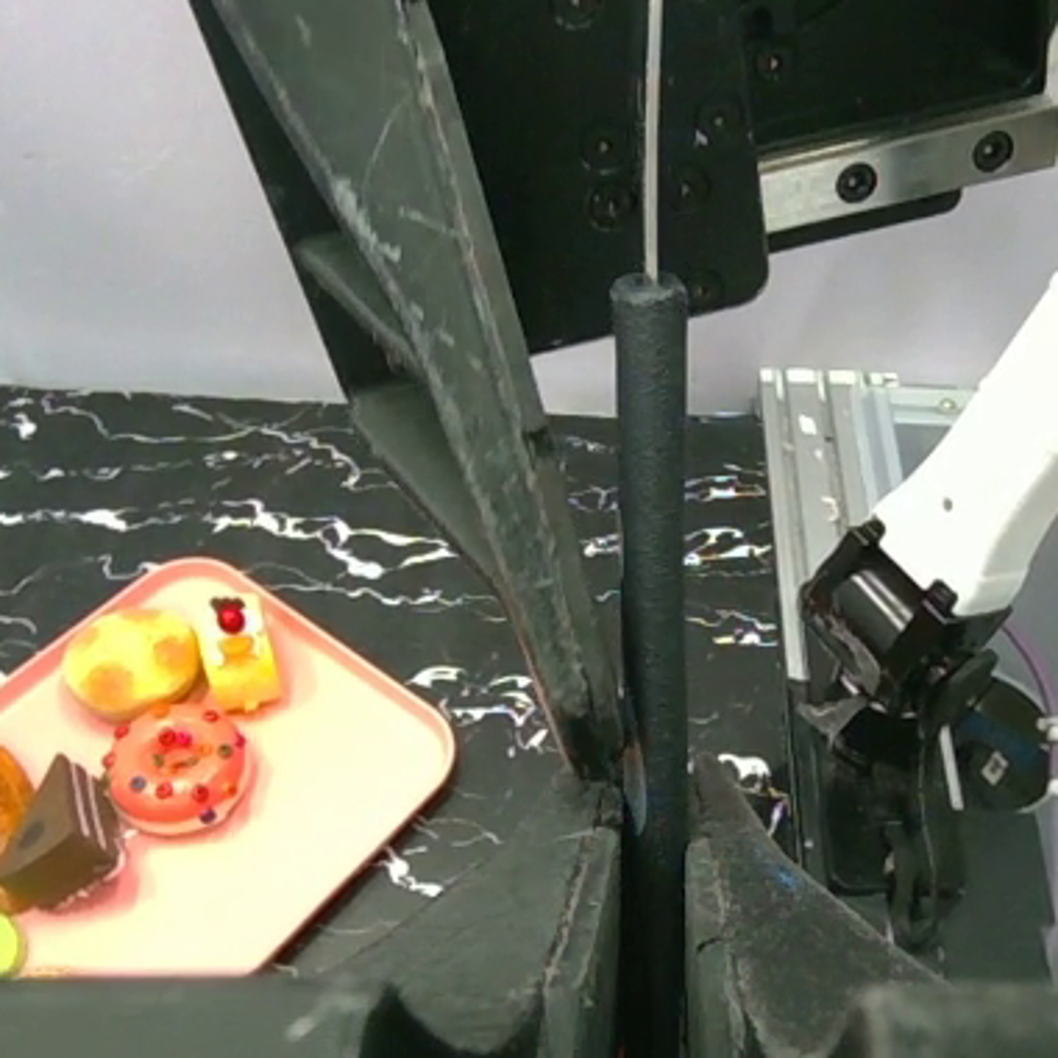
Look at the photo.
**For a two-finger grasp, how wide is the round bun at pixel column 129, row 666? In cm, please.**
6.8 centimetres

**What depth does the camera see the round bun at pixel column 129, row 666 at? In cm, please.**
61.4 centimetres

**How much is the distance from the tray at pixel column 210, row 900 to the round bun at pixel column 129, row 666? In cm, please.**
12.9 centimetres

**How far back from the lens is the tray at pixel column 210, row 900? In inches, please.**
22.7 inches

